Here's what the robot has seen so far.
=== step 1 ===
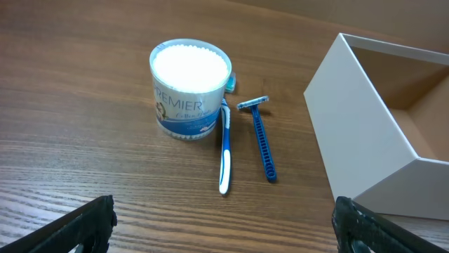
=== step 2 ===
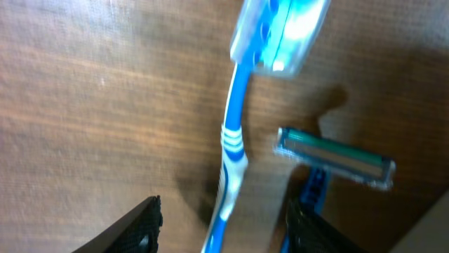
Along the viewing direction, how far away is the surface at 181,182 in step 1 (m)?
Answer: 0.227 m
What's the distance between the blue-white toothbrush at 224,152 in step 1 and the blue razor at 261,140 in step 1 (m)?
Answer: 0.050 m
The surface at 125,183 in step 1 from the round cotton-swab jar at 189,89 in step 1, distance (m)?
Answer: 0.109 m
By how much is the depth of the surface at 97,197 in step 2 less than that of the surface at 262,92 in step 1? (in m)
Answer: 0.222 m
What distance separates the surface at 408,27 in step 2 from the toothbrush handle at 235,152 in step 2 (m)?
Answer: 0.080 m
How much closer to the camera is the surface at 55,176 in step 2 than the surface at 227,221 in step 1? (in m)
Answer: 0.101 m
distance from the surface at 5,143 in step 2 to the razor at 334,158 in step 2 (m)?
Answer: 0.141 m
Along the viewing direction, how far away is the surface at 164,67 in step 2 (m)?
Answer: 0.087 m
